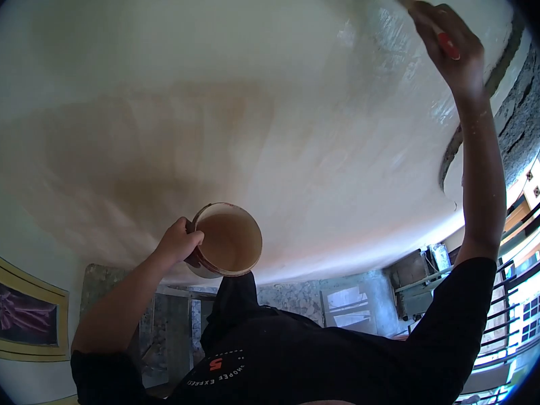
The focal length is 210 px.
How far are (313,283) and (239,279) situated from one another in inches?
57.50

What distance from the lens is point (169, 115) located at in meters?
0.327

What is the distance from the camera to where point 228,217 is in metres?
0.609

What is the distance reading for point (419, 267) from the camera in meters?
1.804

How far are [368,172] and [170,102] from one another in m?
0.539

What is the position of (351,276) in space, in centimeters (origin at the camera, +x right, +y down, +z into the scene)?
(93.4, 83.7, 212.9)

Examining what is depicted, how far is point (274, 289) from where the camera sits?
1840mm

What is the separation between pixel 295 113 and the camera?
0.356 metres

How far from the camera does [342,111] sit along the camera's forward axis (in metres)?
0.363

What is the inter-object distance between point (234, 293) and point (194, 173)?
0.446 m

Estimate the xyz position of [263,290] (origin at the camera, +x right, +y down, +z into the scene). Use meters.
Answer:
(-0.048, 0.817, 1.801)

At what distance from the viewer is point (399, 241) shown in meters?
1.297

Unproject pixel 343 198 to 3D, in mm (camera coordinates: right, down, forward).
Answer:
(249, -14, 677)

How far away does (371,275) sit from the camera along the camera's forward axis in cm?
214.7

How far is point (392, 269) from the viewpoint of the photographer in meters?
2.292

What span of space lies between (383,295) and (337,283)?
66.5 centimetres
